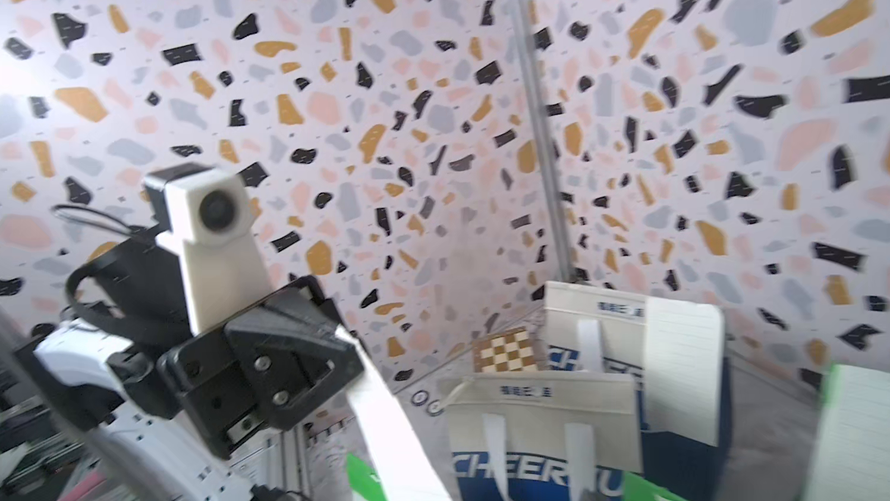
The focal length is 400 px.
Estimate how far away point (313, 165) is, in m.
0.754
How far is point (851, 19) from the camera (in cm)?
39.8
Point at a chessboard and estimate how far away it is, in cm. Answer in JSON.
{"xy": [503, 353], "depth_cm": 80.6}
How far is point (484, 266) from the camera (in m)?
0.952
